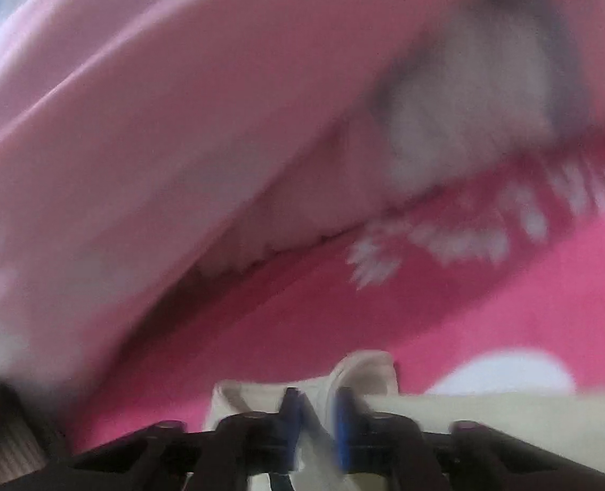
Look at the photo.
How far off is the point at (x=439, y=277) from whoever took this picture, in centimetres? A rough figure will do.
I'd say 20 centimetres.
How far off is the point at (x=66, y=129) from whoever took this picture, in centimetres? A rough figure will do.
I'd say 13 centimetres.
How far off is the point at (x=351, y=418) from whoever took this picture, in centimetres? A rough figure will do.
I'd say 9 centimetres.
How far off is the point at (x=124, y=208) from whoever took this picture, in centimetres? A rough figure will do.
I'd say 18 centimetres.
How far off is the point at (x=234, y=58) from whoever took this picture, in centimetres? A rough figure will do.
I'd say 14 centimetres.
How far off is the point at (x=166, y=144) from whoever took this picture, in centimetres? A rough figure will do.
I'd say 16 centimetres.
